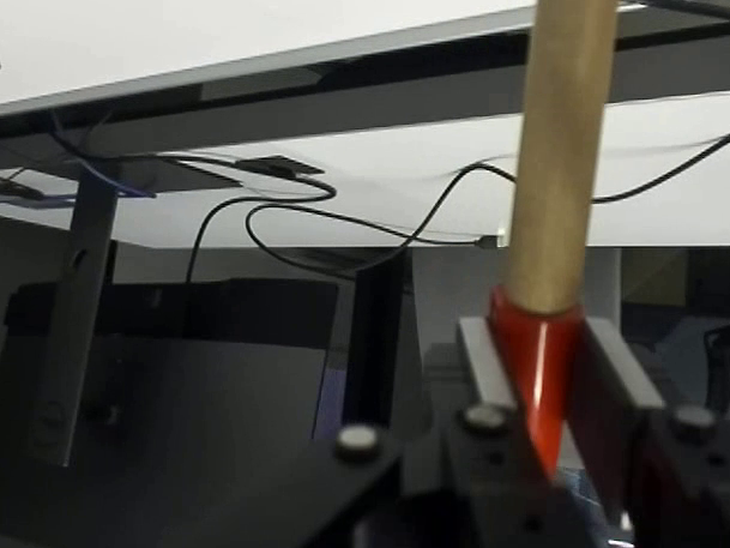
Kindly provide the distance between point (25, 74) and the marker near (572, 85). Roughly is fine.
approximately 72 centimetres
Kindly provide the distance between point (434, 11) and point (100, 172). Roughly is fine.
approximately 62 centimetres
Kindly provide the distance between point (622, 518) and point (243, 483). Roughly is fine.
approximately 90 centimetres
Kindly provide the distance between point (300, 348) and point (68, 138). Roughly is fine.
approximately 36 centimetres
